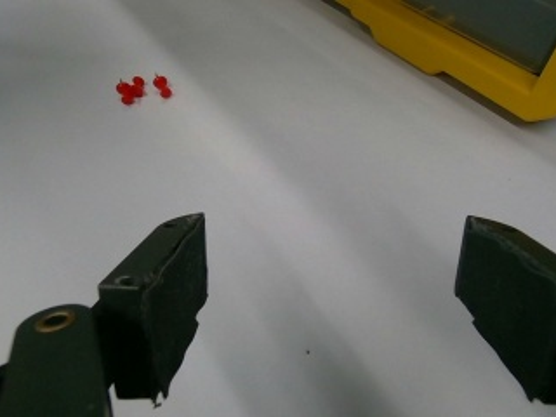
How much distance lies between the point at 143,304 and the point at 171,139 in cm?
17.6

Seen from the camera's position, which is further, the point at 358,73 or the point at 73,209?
the point at 358,73

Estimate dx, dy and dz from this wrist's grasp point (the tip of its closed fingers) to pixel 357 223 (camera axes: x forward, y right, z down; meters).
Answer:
(0.069, 0.024, 0.001)

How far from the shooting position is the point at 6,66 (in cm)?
29.1

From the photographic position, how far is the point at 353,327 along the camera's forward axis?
153 mm

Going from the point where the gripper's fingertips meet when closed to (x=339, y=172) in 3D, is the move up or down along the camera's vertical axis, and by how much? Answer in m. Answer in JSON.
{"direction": "up", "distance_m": 0.025}

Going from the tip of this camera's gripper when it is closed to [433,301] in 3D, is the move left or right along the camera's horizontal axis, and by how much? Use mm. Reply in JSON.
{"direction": "right", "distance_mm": 51}

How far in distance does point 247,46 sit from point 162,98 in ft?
0.249

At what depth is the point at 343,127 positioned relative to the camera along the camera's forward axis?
0.718 ft

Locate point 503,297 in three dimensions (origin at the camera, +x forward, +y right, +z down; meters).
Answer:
(0.082, 0.050, 0.020)

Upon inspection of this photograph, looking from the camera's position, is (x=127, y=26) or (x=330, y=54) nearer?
(x=330, y=54)

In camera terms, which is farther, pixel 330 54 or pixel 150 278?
pixel 330 54

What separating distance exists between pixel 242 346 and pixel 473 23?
21.1cm

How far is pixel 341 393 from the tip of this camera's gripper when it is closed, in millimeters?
69

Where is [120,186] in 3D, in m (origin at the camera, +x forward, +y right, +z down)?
(0.210, -0.086, -0.012)

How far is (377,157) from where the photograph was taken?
204 mm

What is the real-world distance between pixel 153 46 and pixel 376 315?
0.254 meters

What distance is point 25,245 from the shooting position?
0.635 ft

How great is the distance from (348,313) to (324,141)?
0.329ft

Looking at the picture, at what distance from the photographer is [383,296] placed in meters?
0.159

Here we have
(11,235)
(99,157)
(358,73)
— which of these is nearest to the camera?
(11,235)

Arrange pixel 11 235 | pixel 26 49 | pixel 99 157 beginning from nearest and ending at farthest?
pixel 11 235
pixel 99 157
pixel 26 49

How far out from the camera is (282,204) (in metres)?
0.192

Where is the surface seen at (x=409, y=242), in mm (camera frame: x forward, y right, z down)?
(173, 61, 16)

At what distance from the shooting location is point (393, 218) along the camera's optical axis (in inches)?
7.12

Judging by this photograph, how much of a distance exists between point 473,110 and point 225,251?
166mm

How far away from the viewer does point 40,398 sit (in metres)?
0.049
